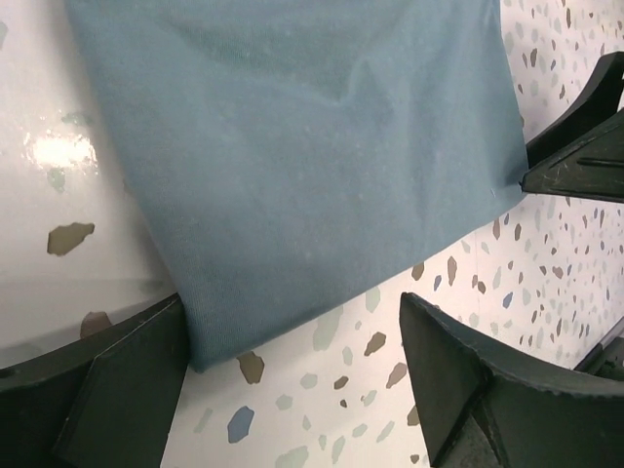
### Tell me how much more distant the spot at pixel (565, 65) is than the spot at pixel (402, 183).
About 188 mm

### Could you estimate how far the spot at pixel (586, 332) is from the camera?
About 459 mm

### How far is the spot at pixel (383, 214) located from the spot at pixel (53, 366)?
About 155 mm

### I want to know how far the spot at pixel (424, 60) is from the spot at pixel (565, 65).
About 270 mm

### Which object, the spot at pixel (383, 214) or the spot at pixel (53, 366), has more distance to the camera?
The spot at pixel (383, 214)

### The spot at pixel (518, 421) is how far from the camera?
About 64 mm

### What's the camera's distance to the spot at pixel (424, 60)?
About 228 mm

